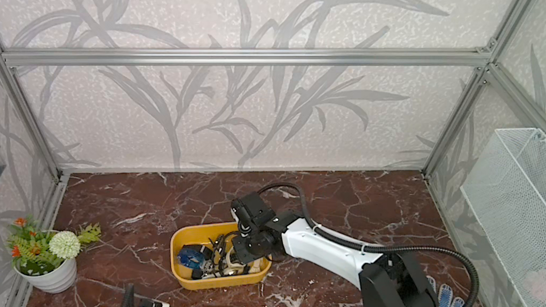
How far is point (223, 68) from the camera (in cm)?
100.9
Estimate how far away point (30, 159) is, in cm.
114.0
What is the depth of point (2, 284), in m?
1.01
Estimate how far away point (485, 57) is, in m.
0.95
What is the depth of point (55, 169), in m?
1.24
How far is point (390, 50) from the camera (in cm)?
97.0
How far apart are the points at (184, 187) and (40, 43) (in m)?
0.53
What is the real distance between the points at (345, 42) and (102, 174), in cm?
79.7
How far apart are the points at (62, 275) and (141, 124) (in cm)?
47.8
